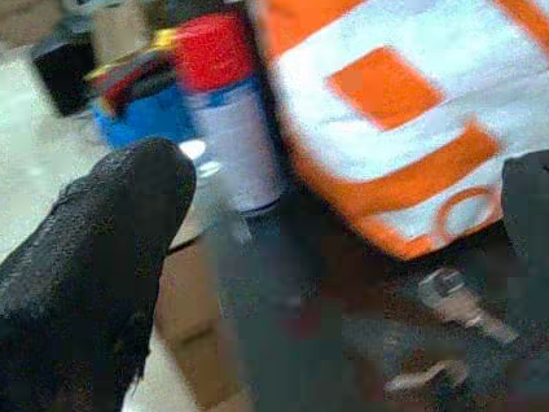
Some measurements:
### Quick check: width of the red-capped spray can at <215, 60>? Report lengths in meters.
~0.061 meters

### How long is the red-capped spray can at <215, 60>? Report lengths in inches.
~7.7 inches

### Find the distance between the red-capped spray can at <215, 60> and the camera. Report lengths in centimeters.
~44.2 centimeters

